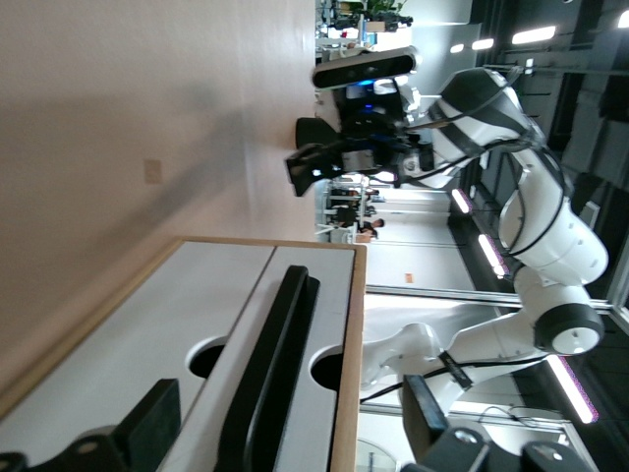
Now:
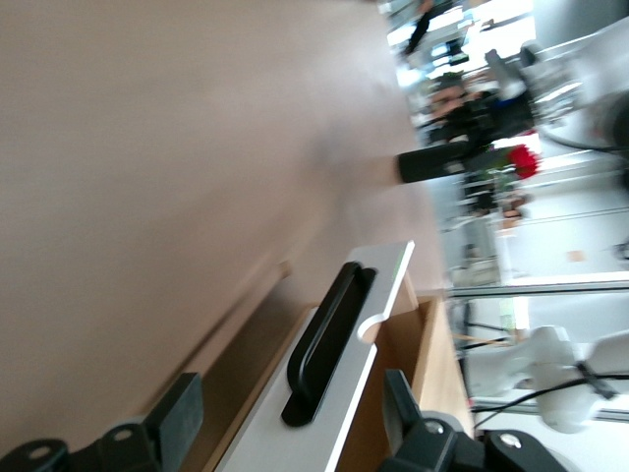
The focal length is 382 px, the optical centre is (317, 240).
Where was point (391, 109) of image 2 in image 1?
[299, 70]
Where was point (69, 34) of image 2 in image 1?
out of view
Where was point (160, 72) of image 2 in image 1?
out of view
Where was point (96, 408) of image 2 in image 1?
out of view
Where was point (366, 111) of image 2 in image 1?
[278, 50]
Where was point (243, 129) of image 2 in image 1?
out of view
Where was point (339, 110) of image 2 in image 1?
[254, 25]
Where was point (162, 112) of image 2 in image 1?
out of view
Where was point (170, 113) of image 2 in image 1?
out of view
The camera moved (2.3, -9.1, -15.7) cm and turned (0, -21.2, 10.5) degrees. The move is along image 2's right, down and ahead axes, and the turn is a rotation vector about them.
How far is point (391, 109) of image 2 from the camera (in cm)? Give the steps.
In image 1: (299, 70)
Lens distortion: small
Corrected for the turn = (299, 70) rotated by (0, 21.2, -10.5) degrees = (411, 57)
Shift in y = 57 - 109 = -52 px
Pixels from centre = 57 - 240 = -183 px
Depth = (focal length * move down - pixels from centre * move ahead) / shift = (382 * (-9.1) - (-183) * (-15.7)) / (-52) = (-3476.2 - 2873.1) / (-52) = -6349.3 / (-52) = 122.1 cm
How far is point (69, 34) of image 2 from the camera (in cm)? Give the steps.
In image 1: out of view, so can't triangulate
Depth: about 32.2 cm
